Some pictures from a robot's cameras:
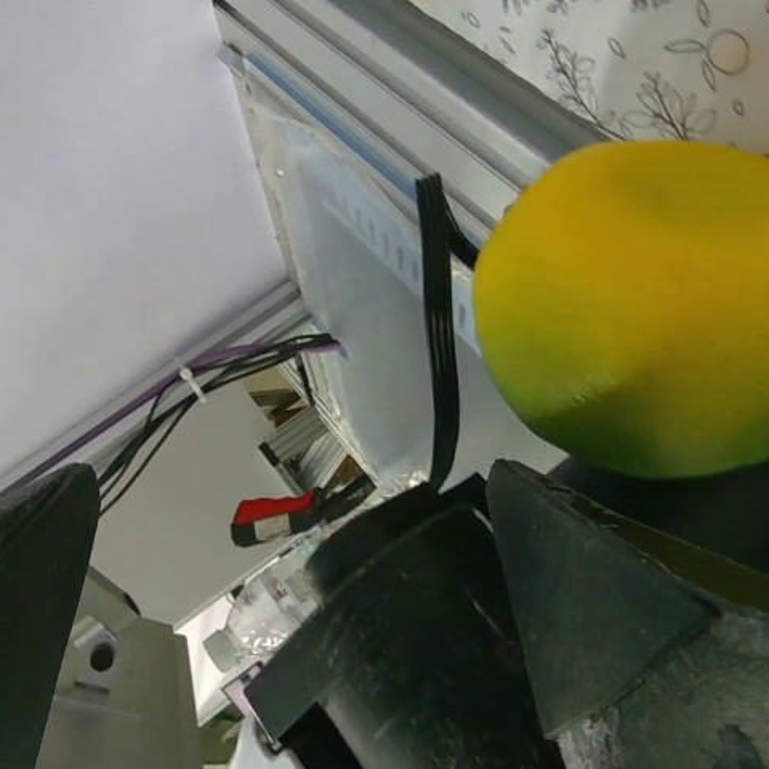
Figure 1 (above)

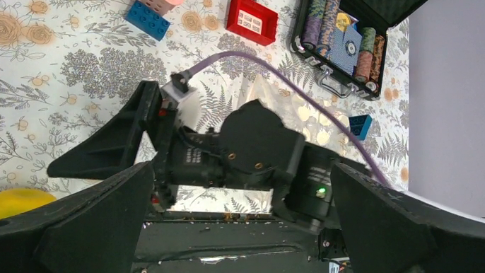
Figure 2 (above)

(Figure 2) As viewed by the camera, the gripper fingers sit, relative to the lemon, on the right.
